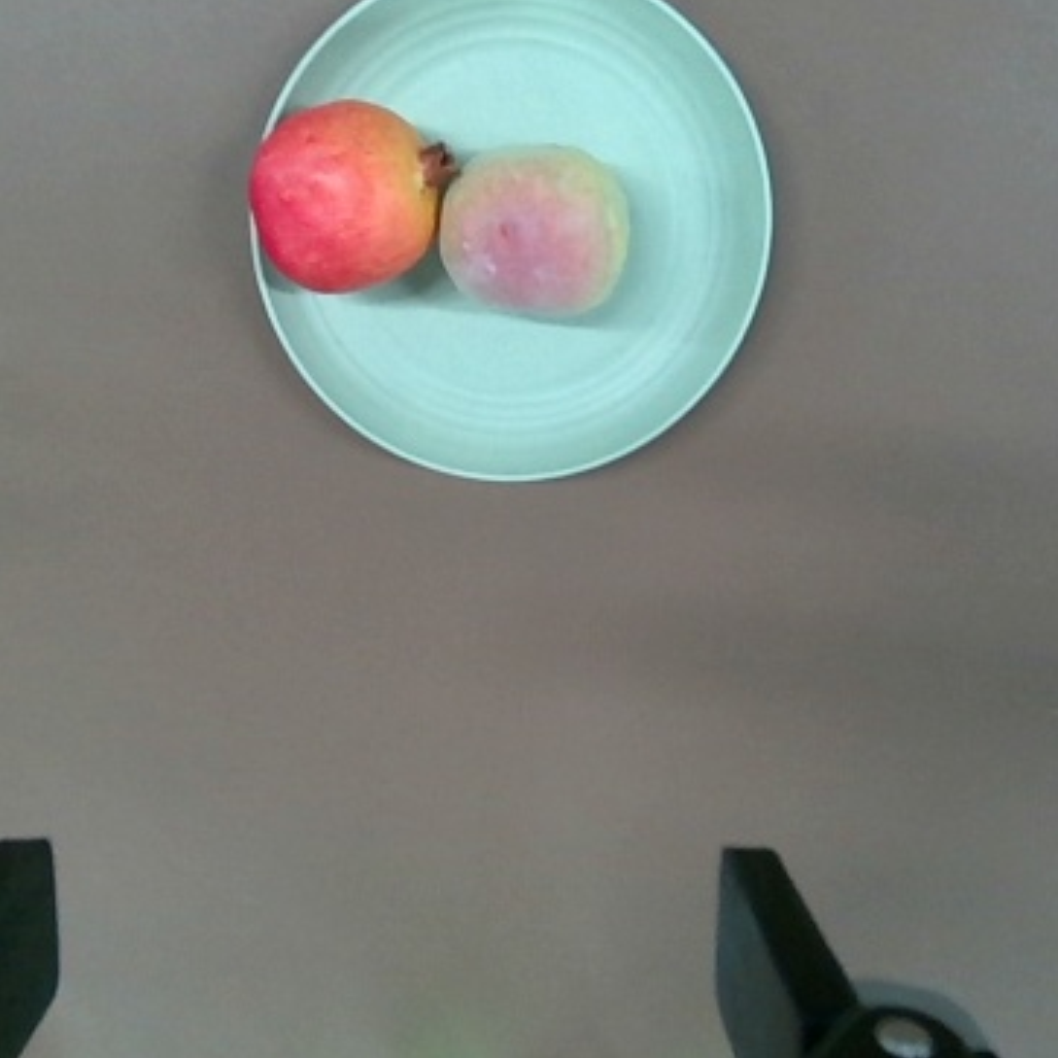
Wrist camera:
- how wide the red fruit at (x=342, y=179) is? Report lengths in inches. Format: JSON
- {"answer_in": 2.9}
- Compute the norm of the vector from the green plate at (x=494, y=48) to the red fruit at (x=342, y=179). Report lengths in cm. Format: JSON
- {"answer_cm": 10.9}
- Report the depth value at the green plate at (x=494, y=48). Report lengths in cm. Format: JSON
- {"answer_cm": 49.0}
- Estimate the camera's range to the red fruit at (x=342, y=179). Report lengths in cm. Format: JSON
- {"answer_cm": 43.3}
